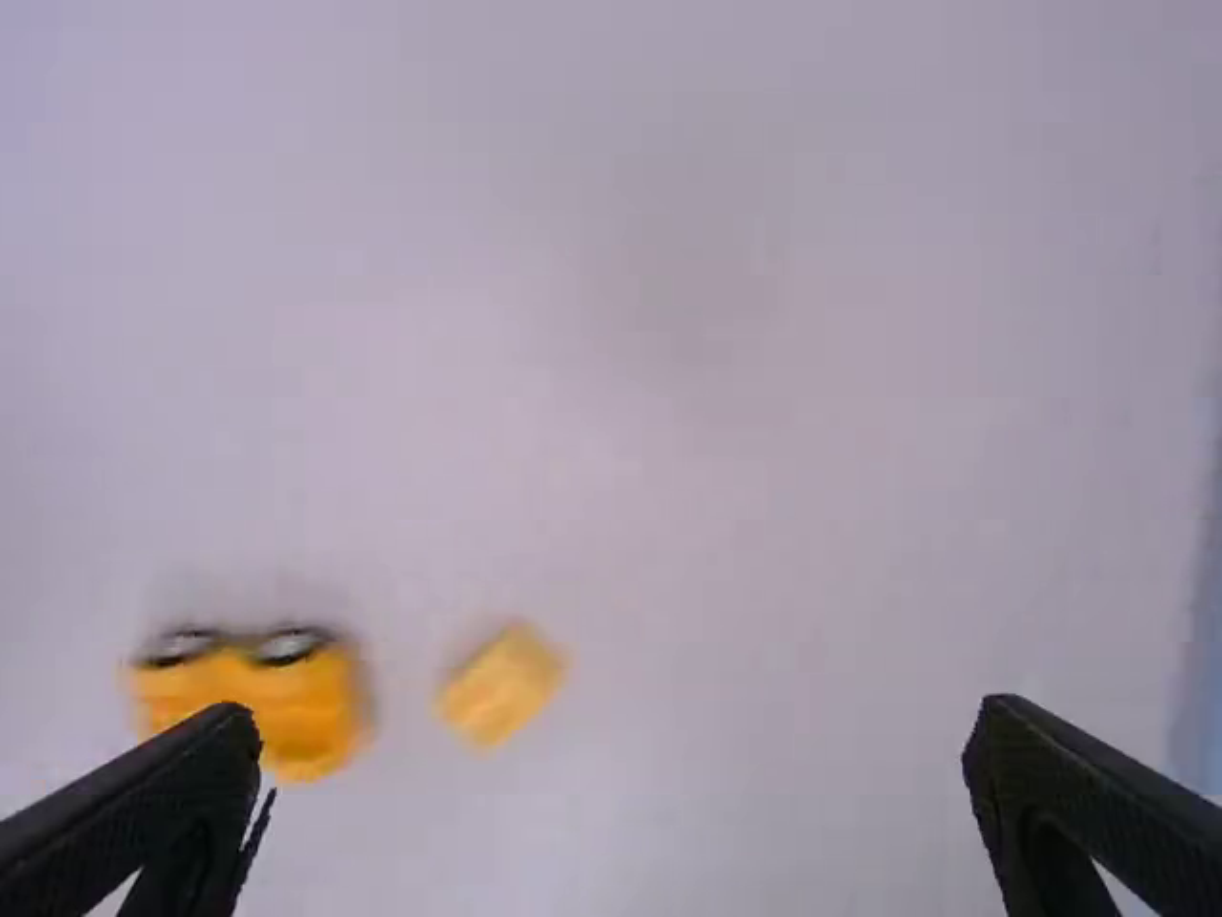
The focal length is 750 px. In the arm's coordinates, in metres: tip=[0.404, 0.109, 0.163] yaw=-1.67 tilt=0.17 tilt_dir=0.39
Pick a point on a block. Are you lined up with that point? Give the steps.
Block: at (501, 684)
Where the gripper would land: (661, 402)
Offset right in the picture ≈ -0.065 m
Offset up in the picture ≈ -0.115 m
Picture right, in the arm's axes = (cos(yaw), sin(yaw)) = (cos(-1.67), sin(-1.67)) = (-0.099, -0.995)
Picture up, in the arm's axes = (-sin(yaw), cos(yaw)) = (0.995, -0.099)
Move = offset right × picture right + offset up × picture up = -0.065 × (-0.099, -0.995) + (-0.115) × (0.995, -0.099) = (-0.108, 0.076) m
Target = tip + move = (0.404, 0.109) + (-0.108, 0.076) = (0.296, 0.185) m
Distance to move = √((-0.108)² + 0.076²) = 0.132 m
Lined up (within 0.02 m)? 0.132 ≥ 0.02, so no
